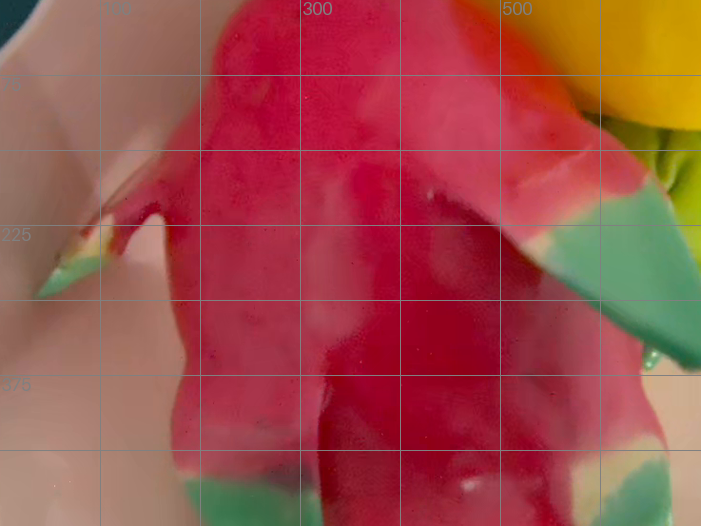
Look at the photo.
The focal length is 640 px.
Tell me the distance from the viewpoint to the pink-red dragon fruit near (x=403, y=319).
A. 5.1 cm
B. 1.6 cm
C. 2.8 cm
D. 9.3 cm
D.

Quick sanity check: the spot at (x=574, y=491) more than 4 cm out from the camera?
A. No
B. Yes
B.

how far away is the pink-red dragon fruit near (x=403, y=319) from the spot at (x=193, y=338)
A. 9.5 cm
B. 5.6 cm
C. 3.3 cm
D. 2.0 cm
C.

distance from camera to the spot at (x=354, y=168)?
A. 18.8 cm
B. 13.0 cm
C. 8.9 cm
C.

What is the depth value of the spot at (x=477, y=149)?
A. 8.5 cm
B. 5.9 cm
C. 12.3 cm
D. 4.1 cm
A.

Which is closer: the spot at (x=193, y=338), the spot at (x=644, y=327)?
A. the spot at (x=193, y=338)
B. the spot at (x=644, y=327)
B.

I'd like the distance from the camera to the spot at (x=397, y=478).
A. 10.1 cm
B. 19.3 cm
A.

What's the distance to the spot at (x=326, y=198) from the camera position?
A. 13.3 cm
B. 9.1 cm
B.

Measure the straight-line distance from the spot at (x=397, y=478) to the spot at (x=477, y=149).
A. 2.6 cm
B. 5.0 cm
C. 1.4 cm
B.

